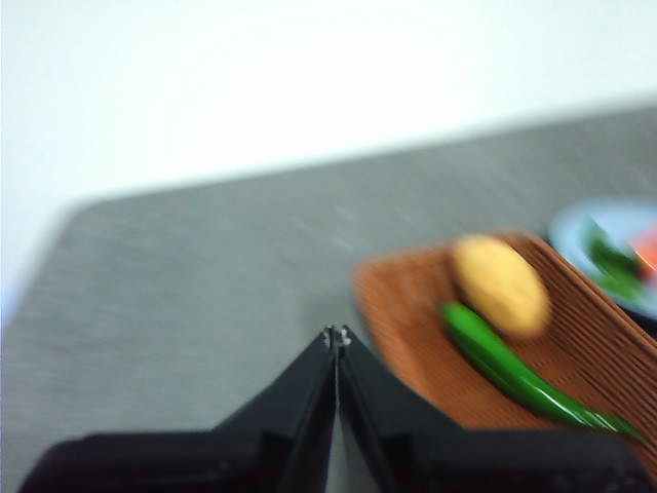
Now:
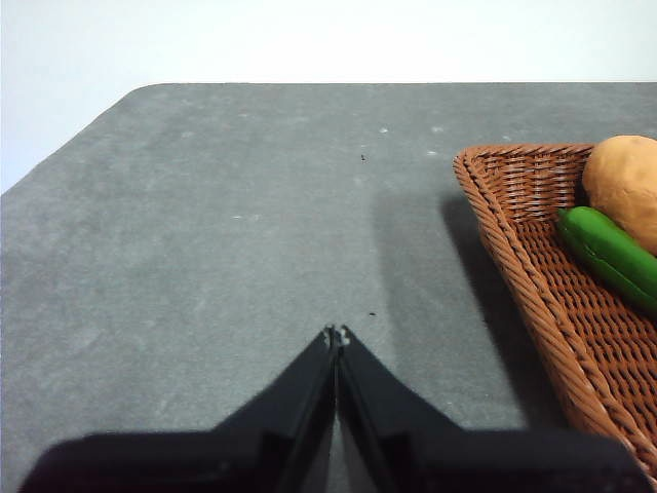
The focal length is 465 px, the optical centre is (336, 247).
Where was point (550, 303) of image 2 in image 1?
hidden
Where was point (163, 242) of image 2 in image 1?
[126, 394]
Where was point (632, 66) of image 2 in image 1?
[503, 116]
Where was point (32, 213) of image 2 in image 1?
[5, 385]
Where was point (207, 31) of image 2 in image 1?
[128, 154]
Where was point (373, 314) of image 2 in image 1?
hidden
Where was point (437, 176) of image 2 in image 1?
[349, 270]
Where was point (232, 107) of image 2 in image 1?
[164, 222]
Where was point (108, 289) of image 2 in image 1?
hidden
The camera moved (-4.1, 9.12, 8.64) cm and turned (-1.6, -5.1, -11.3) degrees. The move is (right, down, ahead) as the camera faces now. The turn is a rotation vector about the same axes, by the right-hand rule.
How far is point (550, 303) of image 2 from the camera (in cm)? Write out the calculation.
Same point in image 1: hidden, so can't triangulate
Estimated depth ≈ 21.4 cm
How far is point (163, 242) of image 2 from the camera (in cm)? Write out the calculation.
Same point in image 1: (126, 394)
Lens distortion: small
Without the rotation = (126, 394) rotated by (1.6, 5.1, 11.3) degrees = (153, 337)
Parallax in y = 337 − 242 = 95 px
Pixels from centre = 337 − 247 = 90 px
Depth = (focal length × move down − pixels from centre × move ahead) ÷ parallax = (465 × 9.12 − 90 × 8.64) ÷ 95 = (4240.8 − 777.6) ÷ 95 = 3463.2 ÷ 95 = 36.5 cm
